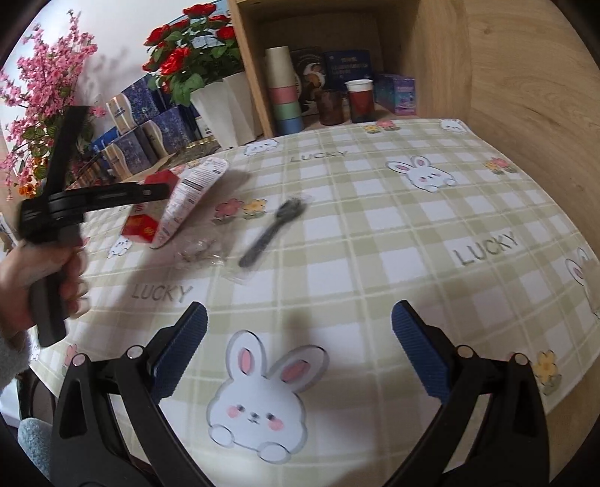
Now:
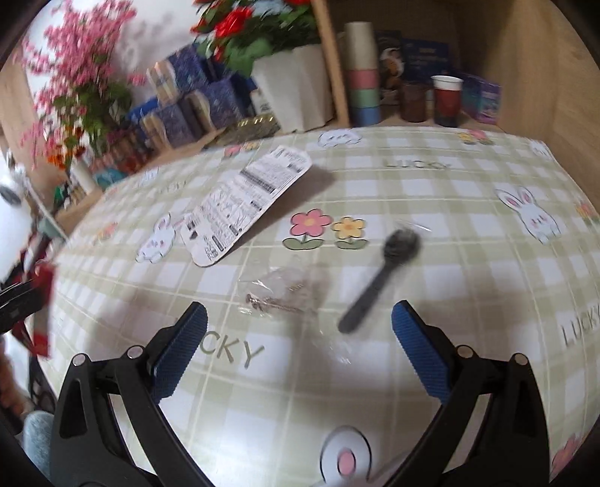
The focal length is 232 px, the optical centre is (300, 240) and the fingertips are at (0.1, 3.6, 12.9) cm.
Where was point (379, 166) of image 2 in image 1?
[286, 162]
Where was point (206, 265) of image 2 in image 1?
[158, 247]
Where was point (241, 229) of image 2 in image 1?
[181, 219]
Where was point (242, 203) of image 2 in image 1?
[182, 202]
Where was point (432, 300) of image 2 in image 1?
[309, 241]
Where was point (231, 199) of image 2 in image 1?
[175, 201]
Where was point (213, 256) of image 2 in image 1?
[162, 240]
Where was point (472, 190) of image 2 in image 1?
[362, 166]
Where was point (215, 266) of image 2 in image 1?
[164, 246]
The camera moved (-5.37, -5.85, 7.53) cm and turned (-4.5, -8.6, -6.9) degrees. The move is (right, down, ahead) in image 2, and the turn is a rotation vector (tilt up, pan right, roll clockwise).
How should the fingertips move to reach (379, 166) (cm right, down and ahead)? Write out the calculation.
Match in image 1: (286, 162)
Lens distortion: too large to triangulate
Estimated depth ≈ 27.4 cm
Right of the camera ≈ 10.1 cm
Down from the camera ≈ -9.5 cm
From the fingertips = (right, down, depth) − fingertips = (10.1, -9.5, 27.4) − (0.1, 3.6, 12.9) = (10.0, -13.1, 14.5) cm
Would the fingertips close on that exact spot? no
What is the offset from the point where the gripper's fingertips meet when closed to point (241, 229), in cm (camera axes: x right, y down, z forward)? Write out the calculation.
Match in image 1: (181, 219)
Lens distortion: too large to triangulate
Estimated depth ≈ 22.5 cm
Right of the camera ≈ -5.9 cm
Down from the camera ≈ -1.1 cm
From the fingertips = (right, down, depth) − fingertips = (-5.9, -1.1, 22.5) − (0.1, 3.6, 12.9) = (-6.0, -4.7, 9.6) cm
Would the fingertips close on that exact spot? no
